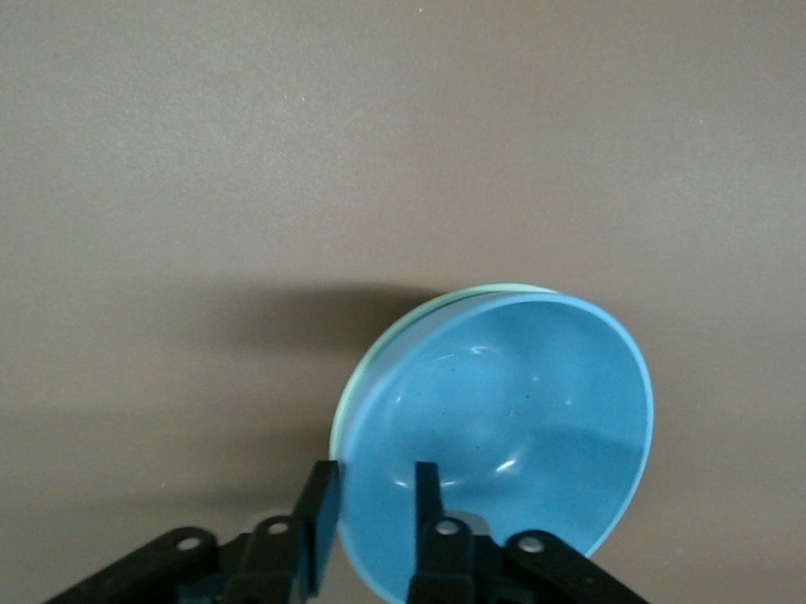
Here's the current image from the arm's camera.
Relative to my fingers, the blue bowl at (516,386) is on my right.
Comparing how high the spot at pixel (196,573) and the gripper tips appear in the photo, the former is lower.
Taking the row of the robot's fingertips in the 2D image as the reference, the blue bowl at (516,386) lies above it.
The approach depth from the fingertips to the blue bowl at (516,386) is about 0.07m.
